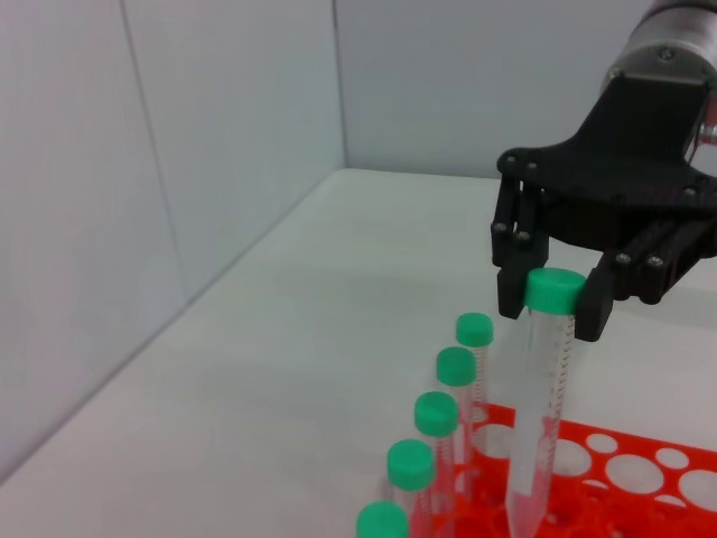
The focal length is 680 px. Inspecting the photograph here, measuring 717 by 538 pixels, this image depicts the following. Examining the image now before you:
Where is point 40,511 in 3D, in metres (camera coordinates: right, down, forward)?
(-0.192, 0.149, 0.428)

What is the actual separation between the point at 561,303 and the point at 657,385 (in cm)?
29.8

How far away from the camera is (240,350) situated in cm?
56.4

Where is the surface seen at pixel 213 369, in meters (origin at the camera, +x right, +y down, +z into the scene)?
(-0.109, 0.077, 0.543)

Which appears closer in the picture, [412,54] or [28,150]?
[28,150]

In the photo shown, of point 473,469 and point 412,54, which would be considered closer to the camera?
point 473,469

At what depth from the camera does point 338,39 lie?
2.793ft

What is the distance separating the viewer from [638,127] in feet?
0.95

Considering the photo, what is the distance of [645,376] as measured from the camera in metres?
0.50

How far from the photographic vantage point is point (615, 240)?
0.873 feet

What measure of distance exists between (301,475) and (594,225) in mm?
259

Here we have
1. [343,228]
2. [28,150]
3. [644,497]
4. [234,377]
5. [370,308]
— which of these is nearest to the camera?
[644,497]

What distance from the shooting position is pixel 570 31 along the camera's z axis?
2.501 ft

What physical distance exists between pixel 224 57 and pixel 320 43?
21.3cm

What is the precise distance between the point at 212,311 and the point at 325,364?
0.14 meters

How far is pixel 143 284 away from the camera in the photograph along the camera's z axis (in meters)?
0.57

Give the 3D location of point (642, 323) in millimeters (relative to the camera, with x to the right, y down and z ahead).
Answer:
(238, 42, 561)

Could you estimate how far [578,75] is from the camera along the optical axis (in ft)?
2.56

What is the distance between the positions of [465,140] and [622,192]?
2.018 ft

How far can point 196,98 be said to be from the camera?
59.8 cm

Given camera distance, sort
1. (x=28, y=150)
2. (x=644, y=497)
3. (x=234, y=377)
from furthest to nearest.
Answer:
(x=234, y=377) → (x=28, y=150) → (x=644, y=497)

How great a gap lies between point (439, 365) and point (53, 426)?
0.995 ft

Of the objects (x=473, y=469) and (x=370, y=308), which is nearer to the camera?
(x=473, y=469)
